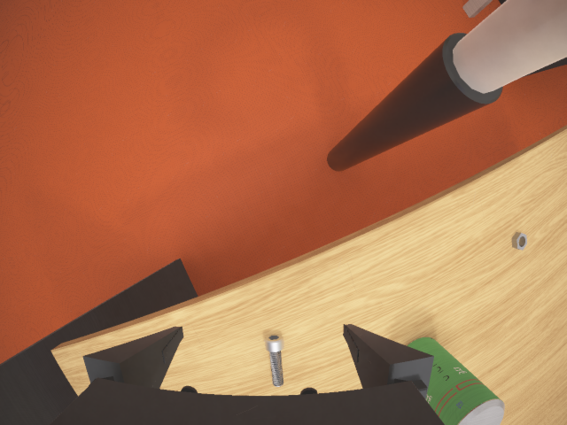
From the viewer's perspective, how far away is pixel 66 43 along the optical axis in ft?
3.301

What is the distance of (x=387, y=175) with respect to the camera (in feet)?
3.457

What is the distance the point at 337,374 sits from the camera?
0.909ft

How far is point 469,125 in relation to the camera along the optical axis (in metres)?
1.049

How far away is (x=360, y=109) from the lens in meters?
1.042

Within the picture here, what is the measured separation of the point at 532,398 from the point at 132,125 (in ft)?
4.698

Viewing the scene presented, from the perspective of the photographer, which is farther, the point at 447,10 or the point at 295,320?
the point at 447,10

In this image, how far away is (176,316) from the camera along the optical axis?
272mm

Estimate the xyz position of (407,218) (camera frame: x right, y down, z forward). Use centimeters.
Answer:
(12.2, 0.6, 27.1)

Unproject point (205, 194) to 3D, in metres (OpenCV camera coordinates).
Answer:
(-0.289, -0.067, 1.048)

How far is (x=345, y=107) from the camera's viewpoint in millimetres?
1041

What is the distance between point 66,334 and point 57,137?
42.57 inches

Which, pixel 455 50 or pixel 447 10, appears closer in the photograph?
pixel 455 50

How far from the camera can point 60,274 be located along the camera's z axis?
1.053 metres

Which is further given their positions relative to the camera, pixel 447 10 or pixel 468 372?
pixel 447 10

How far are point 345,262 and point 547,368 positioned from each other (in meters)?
0.428

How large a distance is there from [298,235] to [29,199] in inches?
50.96
